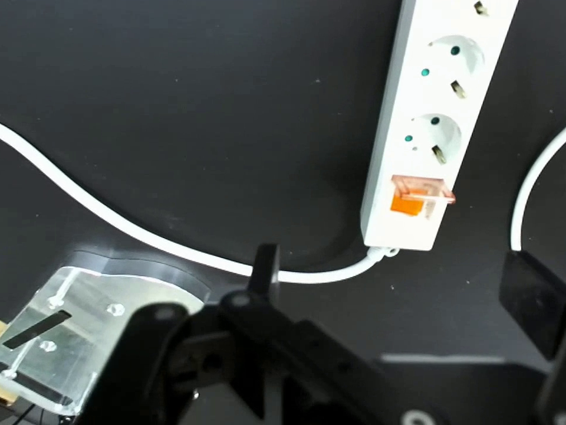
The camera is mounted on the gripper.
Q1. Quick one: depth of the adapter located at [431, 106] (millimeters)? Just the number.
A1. 240

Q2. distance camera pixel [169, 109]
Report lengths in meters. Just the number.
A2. 0.294

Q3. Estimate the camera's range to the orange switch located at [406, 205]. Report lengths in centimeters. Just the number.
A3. 27.5

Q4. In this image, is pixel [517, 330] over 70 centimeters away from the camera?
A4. No.

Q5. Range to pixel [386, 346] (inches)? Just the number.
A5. 17.0

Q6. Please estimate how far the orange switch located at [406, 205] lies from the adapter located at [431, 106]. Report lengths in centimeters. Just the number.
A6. 6.6

